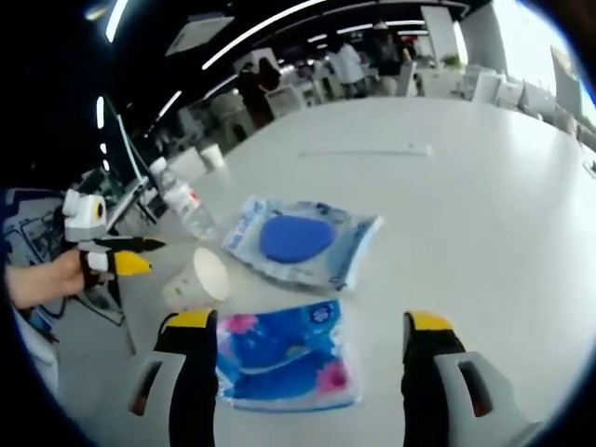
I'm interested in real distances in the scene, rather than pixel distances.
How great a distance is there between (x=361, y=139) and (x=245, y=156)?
39.7cm

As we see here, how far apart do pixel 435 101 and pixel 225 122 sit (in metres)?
4.61

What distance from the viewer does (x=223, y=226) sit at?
0.36 meters

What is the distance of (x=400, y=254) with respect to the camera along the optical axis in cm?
19.9

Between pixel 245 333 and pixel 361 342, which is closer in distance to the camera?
pixel 361 342

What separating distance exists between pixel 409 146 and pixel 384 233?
0.25 meters

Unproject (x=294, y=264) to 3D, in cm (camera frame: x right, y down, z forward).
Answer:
(-1.5, 4.4, 23.1)

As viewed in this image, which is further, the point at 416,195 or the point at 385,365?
the point at 416,195

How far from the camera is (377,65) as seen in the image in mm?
1723

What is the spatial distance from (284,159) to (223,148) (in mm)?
4462

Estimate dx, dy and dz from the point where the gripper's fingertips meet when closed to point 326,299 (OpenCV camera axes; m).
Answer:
(0.009, 0.019, 0.065)

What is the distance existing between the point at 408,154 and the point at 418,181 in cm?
9.6

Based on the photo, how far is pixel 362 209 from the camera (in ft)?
0.88

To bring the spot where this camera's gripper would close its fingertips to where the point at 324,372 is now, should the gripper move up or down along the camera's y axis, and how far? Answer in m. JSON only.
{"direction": "down", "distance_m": 0.068}

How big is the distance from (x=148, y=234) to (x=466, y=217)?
0.81 metres

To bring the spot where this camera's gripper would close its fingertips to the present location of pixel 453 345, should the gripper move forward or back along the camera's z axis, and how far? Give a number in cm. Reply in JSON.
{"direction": "back", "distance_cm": 7.0}

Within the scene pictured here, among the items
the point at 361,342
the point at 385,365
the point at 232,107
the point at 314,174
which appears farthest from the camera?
the point at 232,107

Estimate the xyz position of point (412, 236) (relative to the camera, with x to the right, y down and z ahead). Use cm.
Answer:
(12.4, 1.1, 20.9)

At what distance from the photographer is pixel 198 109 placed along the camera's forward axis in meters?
3.69

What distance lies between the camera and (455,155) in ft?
0.93

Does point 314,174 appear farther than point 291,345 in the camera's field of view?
Yes

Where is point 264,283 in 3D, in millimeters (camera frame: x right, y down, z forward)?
(-53, 70, 233)

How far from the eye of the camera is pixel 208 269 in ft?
0.71

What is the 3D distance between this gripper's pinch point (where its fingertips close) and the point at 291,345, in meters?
0.06

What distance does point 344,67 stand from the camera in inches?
73.55

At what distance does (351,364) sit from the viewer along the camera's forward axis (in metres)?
0.14

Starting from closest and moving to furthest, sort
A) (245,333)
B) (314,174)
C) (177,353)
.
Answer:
1. (177,353)
2. (245,333)
3. (314,174)
